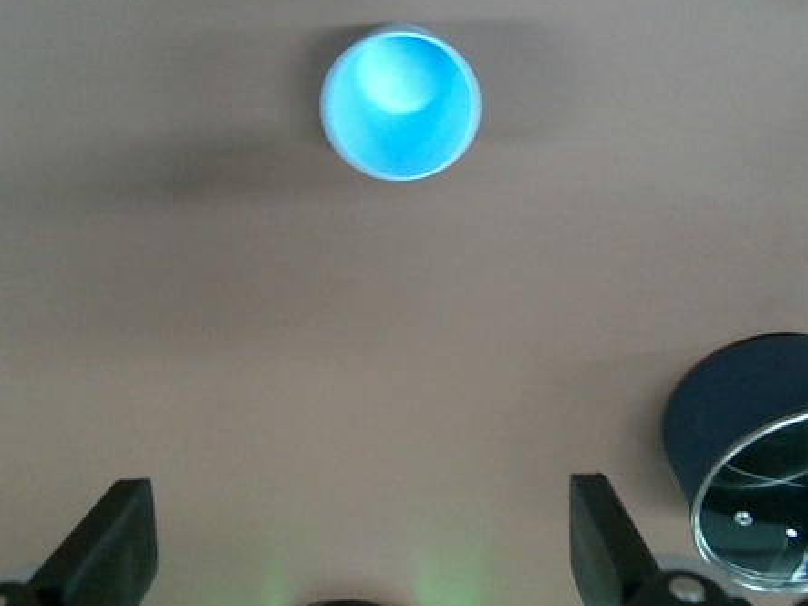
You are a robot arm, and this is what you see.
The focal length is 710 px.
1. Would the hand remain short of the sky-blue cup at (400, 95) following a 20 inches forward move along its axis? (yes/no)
No.
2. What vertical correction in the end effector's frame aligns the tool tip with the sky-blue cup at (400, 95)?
Up by 4.2 inches.
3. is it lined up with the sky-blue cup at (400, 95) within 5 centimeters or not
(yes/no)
No.
